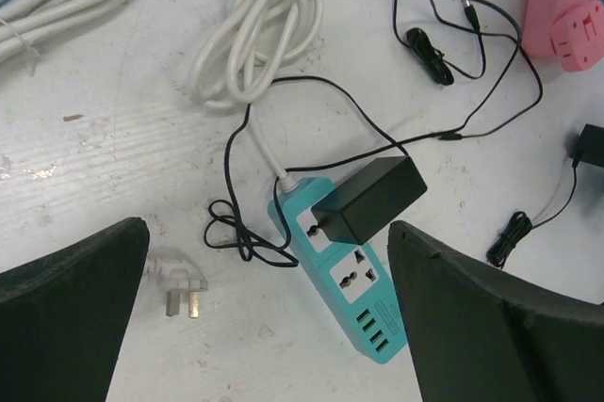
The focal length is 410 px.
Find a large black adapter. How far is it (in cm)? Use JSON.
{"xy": [369, 199], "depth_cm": 27.7}
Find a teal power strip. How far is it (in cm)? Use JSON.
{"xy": [342, 265], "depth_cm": 31.6}
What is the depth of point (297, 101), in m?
0.340
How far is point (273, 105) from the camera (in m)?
0.333
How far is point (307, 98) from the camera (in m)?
0.343
